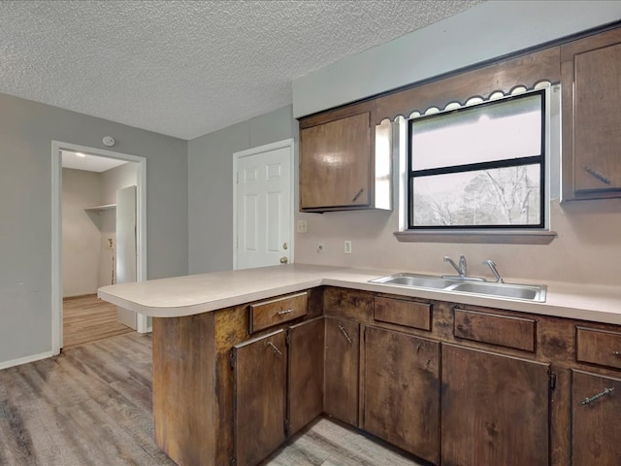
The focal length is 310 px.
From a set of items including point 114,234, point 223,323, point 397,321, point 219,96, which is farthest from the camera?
point 114,234

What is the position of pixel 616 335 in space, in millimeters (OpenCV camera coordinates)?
(1136, 380, 1148)

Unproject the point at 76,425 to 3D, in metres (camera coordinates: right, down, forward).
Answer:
(-1.48, 1.22, 1.96)

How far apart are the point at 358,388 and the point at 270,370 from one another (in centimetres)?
58

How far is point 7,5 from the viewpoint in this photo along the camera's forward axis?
1.69 meters

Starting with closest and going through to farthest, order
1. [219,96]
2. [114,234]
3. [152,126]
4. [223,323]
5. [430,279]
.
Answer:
1. [223,323]
2. [430,279]
3. [219,96]
4. [152,126]
5. [114,234]

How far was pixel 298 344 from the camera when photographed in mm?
1791

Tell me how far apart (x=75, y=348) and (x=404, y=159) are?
375 cm

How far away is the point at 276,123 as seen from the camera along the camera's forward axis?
10.4 ft

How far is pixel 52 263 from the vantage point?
120 inches

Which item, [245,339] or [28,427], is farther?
[28,427]

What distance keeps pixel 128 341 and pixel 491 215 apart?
379 centimetres

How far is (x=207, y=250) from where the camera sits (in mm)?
3949

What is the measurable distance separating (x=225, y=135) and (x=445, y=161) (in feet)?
8.40

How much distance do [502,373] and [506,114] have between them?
5.13ft

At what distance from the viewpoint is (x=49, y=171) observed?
9.95ft

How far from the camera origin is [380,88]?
2.09 meters

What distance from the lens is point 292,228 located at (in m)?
3.00

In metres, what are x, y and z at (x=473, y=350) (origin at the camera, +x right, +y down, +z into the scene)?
(0.77, 0.56, 1.46)

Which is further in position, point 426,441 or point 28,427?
point 28,427

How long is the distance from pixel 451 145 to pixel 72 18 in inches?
98.7

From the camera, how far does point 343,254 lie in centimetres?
262

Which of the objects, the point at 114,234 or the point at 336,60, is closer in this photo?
the point at 336,60
